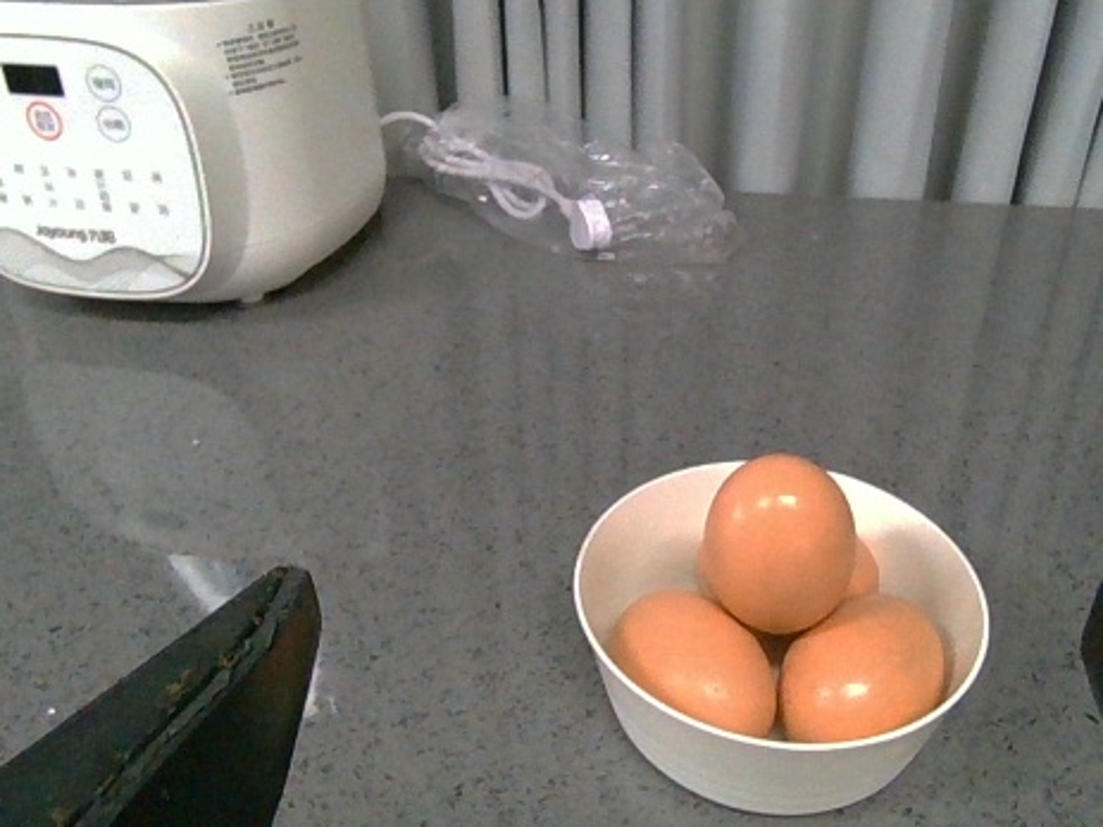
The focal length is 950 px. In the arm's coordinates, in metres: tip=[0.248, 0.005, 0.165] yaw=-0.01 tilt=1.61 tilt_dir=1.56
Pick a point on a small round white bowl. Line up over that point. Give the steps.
Small round white bowl: pixel (780, 773)
Where the gripper would land: below the picture
Gap right in the picture ≈ 0.031 m
Gap up in the picture ≈ 0.087 m
Picture right, in the arm's axes = (cos(yaw), sin(yaw)) = (cos(-0.01), sin(-0.01)) = (1.000, -0.010)
Picture up, in the arm's axes = (-sin(yaw), cos(yaw)) = (0.010, 1.000)
Move = gap right × picture right + gap up × picture up = 0.031 × (1.000, -0.010) + 0.087 × (0.010, 1.000) = (0.032, 0.087) m
Target = tip + move = (0.248, 0.005) + (0.032, 0.087) = (0.280, 0.092) m
Length of the move = √(0.032² + 0.087²) = 0.093 m
Lined up before moving (within 0.02 m)? 0.093 ≥ 0.02, so no
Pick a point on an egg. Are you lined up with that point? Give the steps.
Egg: pixel (775, 544)
Where the gripper would land: below the picture
Gap right in the picture ≈ 0.034 m
Gap up in the picture ≈ 0.124 m
Picture right, in the arm's axes = (cos(yaw), sin(yaw)) = (cos(-0.01), sin(-0.01)) = (1.000, -0.010)
Picture up, in the arm's axes = (-sin(yaw), cos(yaw)) = (0.010, 1.000)
Move = gap right × picture right + gap up × picture up = 0.034 × (1.000, -0.010) + 0.124 × (0.010, 1.000) = (0.035, 0.124) m
Target = tip + move = (0.248, 0.005) + (0.035, 0.124) = (0.283, 0.129) m
Length of the move = √(0.035² + 0.124²) = 0.129 m
Lined up (within 0.02 m)? 0.129 ≥ 0.02, so no
